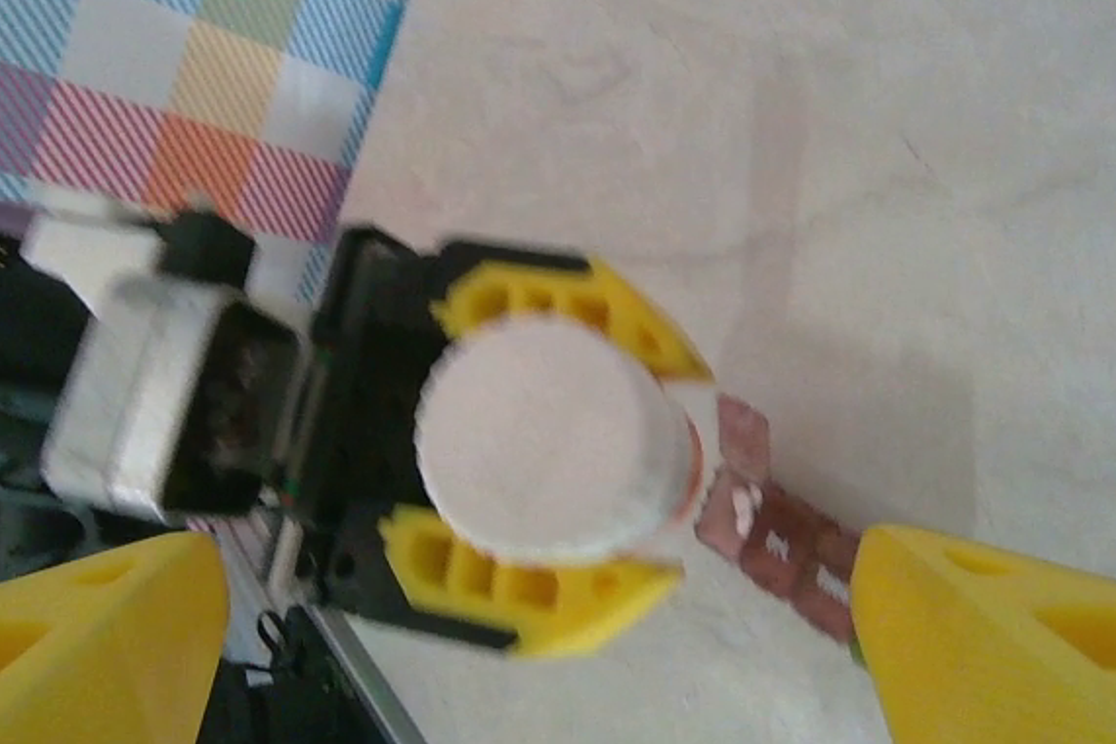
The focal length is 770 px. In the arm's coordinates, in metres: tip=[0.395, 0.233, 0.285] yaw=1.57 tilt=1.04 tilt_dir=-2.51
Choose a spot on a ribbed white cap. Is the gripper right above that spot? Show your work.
Ribbed white cap: pixel (556, 446)
Where the gripper would land: (1073, 539)
Offset right in the picture: about -0.018 m
Offset up in the picture: about 0.018 m
Picture right, in the arm's axes = (cos(yaw), sin(yaw)) = (cos(1.57), sin(1.57)) = (0.001, 1.000)
Picture up, in the arm's axes = (-sin(yaw), cos(yaw)) = (-1.000, 0.001)
Move = offset right * picture right + offset up * picture up = -0.018 * (0.001, 1.000) + 0.018 * (-1.000, 0.001) = (-0.018, -0.018) m
New position = tip + move = (0.395, 0.233) + (-0.018, -0.018) = (0.377, 0.215) m
Length of the move = sqrt((-0.018)^2 + (-0.018)^2) = 0.025 m
Lined up (within 0.02 m)? 0.025 >= 0.02, so no
